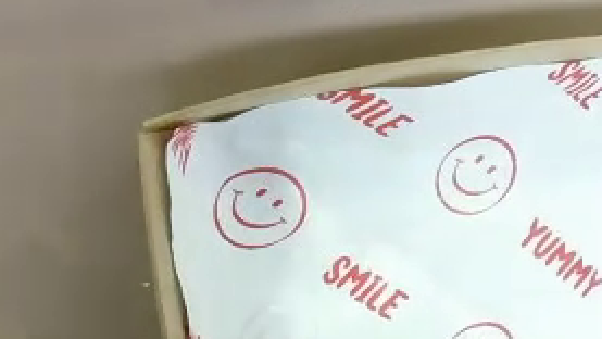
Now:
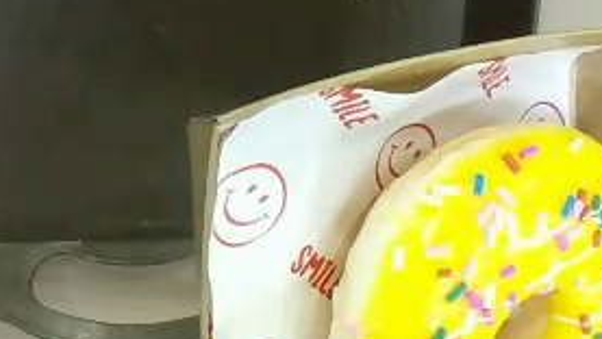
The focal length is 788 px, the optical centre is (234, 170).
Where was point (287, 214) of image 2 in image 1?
moved
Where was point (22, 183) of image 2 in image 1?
out of view
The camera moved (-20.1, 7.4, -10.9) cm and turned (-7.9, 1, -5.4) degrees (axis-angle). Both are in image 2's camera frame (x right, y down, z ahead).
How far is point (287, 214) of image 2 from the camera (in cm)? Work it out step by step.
Same point in image 1: it moved, so can't triangulate
Depth by eye ≈ 14.8 cm
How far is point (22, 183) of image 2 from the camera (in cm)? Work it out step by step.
Same point in image 1: out of view, so can't triangulate
Depth by eye ≈ 30.0 cm
